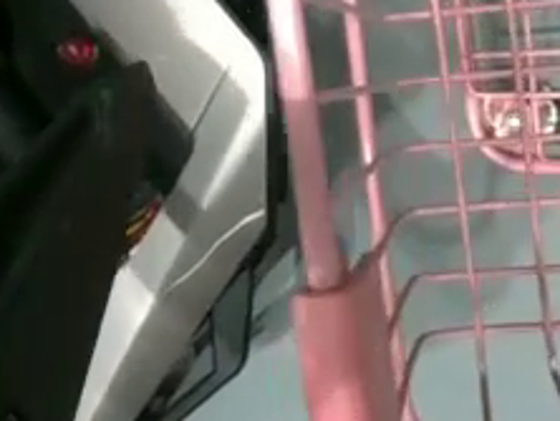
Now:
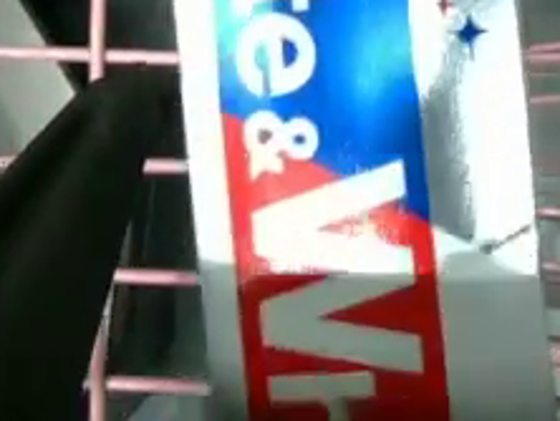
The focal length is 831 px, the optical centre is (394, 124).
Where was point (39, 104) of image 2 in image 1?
[175, 11]
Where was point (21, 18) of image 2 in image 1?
out of view
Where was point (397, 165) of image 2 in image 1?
out of view
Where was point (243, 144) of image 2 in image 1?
out of view
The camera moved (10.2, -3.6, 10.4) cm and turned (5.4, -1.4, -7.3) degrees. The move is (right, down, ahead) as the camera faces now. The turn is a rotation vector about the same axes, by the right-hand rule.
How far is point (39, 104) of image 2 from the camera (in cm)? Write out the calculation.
In image 1: (175, 11)
Lens distortion: small
With the camera's turn undone = (175, 11) rotated by (-5.4, 1.4, 7.3) degrees = (209, 65)
Shift in x = 209 − 39 = 170 px
Pixels from centre = 209 − 394 = -185 px
Depth = (focal length × move right − pixels from centre × move ahead) / shift = (831 × 10.2 − (-185) × 10.4) / 170 = (8476.2 − (-1924)) / 170 = 10400.2 / 170 = 61.2 cm
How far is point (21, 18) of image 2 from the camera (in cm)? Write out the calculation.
In image 1: out of view, so can't triangulate
Depth by eye ≈ 59.8 cm
